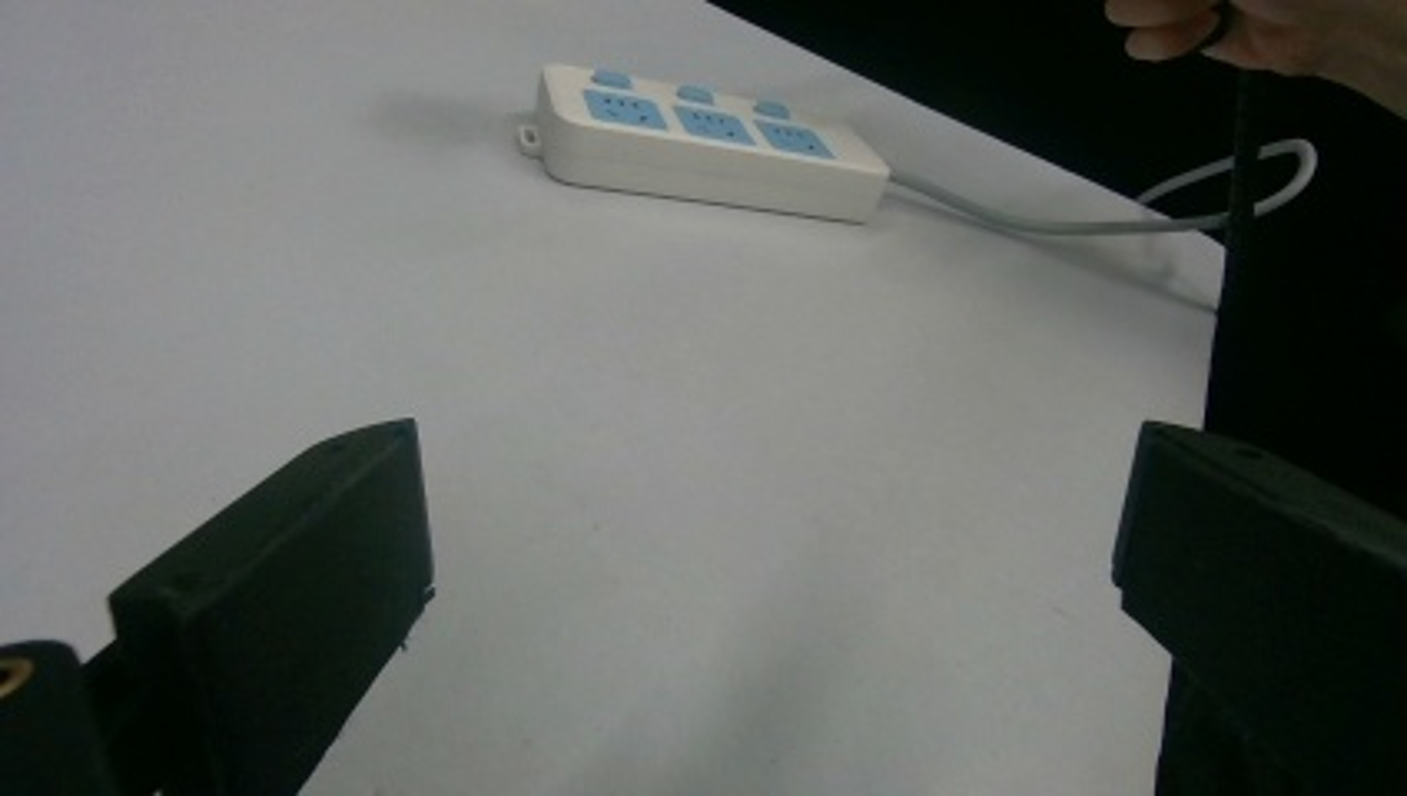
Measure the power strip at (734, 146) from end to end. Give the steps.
Real size: about 16.5 cm
Endpoints: (537, 120), (886, 167)
Size in the image = sqrt((886 - 537)^2 + (167 - 120)^2) = 352 px
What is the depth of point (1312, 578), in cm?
6.2
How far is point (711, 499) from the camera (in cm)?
20.0
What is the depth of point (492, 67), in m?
0.38
